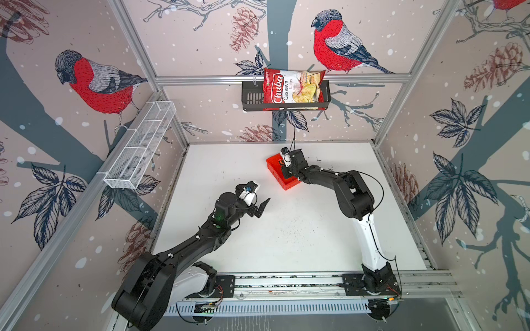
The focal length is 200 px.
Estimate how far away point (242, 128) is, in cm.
120.4
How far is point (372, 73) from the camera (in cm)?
94.3
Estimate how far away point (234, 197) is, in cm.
65.8
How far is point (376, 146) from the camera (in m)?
1.277
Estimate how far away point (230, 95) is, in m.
1.017
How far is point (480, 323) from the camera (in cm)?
67.8
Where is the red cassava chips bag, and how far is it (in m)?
(280, 86), 0.891 m
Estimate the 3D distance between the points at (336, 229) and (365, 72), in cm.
73.8
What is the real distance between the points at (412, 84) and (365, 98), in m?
0.210
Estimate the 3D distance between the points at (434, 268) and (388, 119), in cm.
73.5
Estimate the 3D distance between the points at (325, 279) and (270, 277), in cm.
21.7
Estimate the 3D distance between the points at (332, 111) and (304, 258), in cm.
76.3
